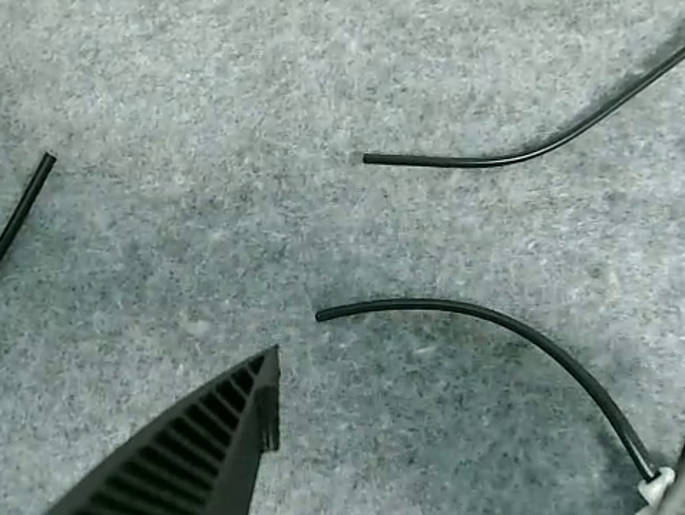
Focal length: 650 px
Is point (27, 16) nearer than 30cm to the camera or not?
Yes
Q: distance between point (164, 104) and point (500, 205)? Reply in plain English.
Around 12.5cm.
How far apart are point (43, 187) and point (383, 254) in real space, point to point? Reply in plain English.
About 12.5cm.
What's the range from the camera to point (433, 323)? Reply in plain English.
Roughly 21.4cm from the viewpoint.
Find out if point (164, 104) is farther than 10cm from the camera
Yes
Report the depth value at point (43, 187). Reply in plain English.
I'd estimate 23.1cm.
